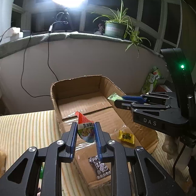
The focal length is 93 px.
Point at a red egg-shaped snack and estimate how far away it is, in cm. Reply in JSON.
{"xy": [84, 128], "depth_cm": 10.5}
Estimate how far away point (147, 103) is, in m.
0.159
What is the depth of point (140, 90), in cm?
81.5
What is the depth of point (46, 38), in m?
0.345
